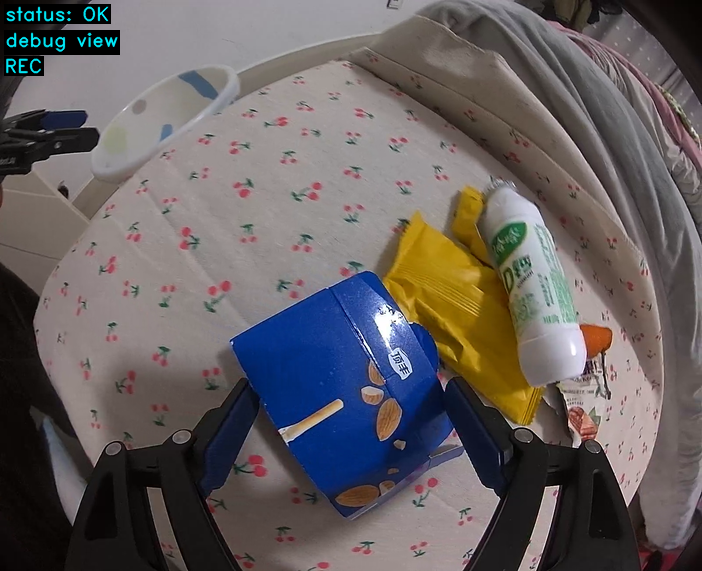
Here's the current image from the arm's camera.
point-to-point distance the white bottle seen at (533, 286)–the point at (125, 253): 224 mm.
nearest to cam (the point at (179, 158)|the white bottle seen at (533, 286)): The white bottle seen at (533, 286).
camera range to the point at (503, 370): 118 mm.
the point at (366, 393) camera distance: 101 mm.
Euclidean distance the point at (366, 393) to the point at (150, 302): 125 mm.
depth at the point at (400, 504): 111 mm.
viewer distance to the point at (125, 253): 122 mm.
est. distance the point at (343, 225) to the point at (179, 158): 133 mm.
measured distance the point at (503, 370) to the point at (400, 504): 86 mm.
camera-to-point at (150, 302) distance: 120 mm.
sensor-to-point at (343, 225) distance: 143 mm.
